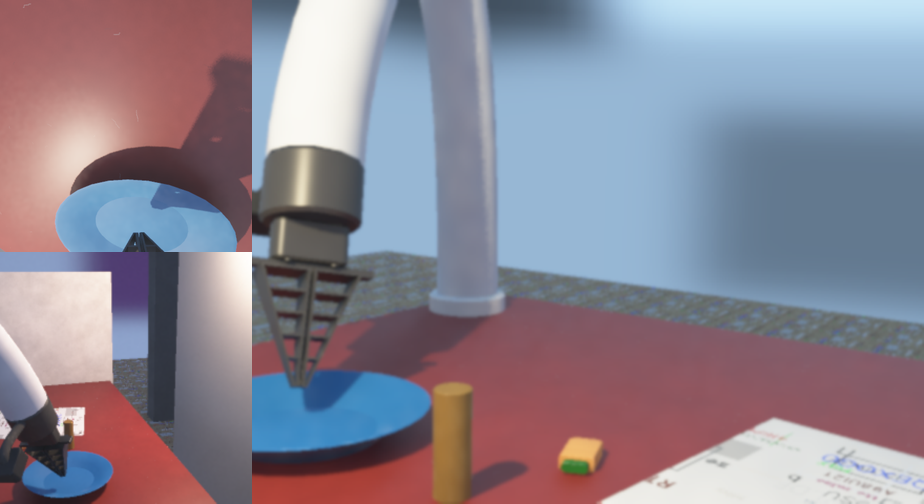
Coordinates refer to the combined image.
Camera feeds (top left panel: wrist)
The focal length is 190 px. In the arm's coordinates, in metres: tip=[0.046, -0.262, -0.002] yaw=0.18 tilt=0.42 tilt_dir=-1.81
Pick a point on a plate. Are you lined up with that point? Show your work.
Plate: at (152, 212)
Spot straight below the gripper: (140, 214)
Gap right in the image ≈ 0.011 m
Gap up in the image ≈ 0.006 m
Image right, in the arm's axes = (cos(yaw), sin(yaw)) = (cos(0.18), sin(0.18)) = (0.984, 0.179)
Image up, in the arm's axes = (-sin(yaw), cos(yaw)) = (-0.179, 0.984)
Move = gap right · image right + gap up · image up = 0.011 · (0.984, 0.179) + 0.006 · (-0.179, 0.984) = (0.010, 0.008) m
New position = tip + move = (0.046, -0.262) + (0.010, 0.008) = (0.056, -0.254) m
Length of the move = √(0.010² + 0.008²) = 0.013 m
Lined up (within 0.02 m)? 0.013 < 0.02, so yes
